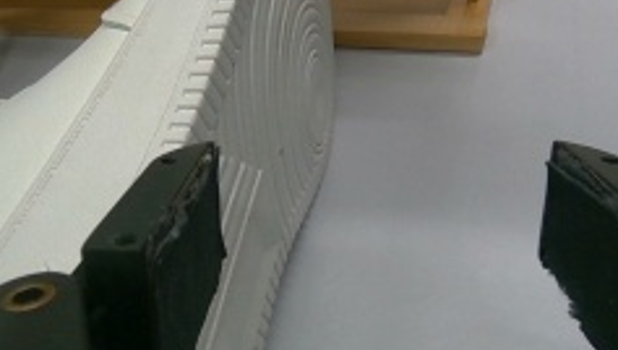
depth of pixel (162, 283)
A) 17.5cm
B) 7.1cm
C) 11.2cm
D) 4.5cm
B)
I'm wondering how far pixel (63, 37) is from pixel (311, 309).
A) 11.3cm
B) 17.9cm
C) 28.2cm
C)
How far off is pixel (384, 340) from pixel (314, 220)?
A) 18.9cm
B) 12.9cm
C) 5.9cm
D) 8.7cm
C)
Camera distance of pixel (314, 220)?
A) 22.8cm
B) 77.1cm
C) 42.0cm
A)
distance camera pixel (63, 37)
A) 10.9cm
B) 38.2cm
C) 71.6cm
D) 20.4cm
B)
Pixel (311, 309) — depth?
A) 20.1cm
B) 35.7cm
C) 63.5cm
D) 11.3cm
A)
